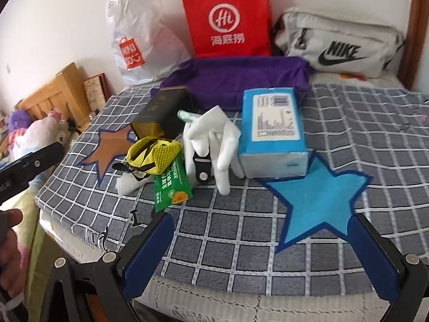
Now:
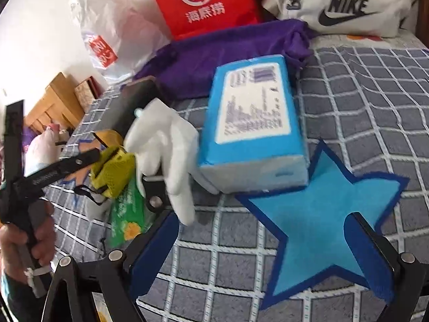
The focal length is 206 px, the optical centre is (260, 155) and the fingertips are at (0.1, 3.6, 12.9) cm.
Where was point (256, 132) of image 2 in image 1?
[278, 137]
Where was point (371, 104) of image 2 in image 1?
[351, 128]
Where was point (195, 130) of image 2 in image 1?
[239, 131]
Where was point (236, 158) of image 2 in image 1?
[266, 150]
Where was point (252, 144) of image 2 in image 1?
[276, 143]
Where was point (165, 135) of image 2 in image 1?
[213, 132]
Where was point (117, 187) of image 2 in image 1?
[164, 166]
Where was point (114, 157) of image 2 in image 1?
[155, 144]
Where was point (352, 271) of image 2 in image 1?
[337, 229]
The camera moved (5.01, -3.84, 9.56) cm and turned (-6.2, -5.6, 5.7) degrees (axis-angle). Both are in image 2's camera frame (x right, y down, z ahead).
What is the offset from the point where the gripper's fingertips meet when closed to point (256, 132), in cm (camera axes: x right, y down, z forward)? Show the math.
Same point in image 1: (278, 137)
Lens distortion: small
Corrected for the turn = (278, 137) rotated by (6.2, 5.6, -5.7) degrees = (296, 111)
Shift in x = 296 − 256 = 40 px
Pixels from centre = 296 − 260 = 36 px
Depth = (focal length × move right − pixels from centre × move ahead) ÷ shift = (206 × 5.01 − 36 × 9.56) ÷ 40 = (1032.06 − 344.16) ÷ 40 = 687.9 ÷ 40 = 17.2 cm
Right of the camera = (x − centre x) × depth ÷ focal length = (256 − 260) × 17.2 ÷ 206 = -0.3 cm
Down from the camera = (y − centre y) × depth ÷ focal length = (132 − 155) × 17.2 ÷ 206 = -1.9 cm
Offset = (right, down, depth) − fingertips = (-0.3, -1.9, 17.2) − (0.1, 3.6, 12.9) = (-0.4, -5.5, 4.3) cm
If I closed now, would that point be between the fingertips? no
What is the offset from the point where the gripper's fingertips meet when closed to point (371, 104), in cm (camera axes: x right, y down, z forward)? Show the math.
Same point in image 1: (351, 128)
Lens distortion: too large to triangulate
Estimated depth ≈ 22.4 cm
Right of the camera ≈ 13.9 cm
Down from the camera ≈ -6.3 cm
Offset = (right, down, depth) − fingertips = (13.9, -6.3, 22.4) − (0.1, 3.6, 12.9) = (13.8, -9.9, 9.5) cm
If I closed now, would that point be between the fingertips? no
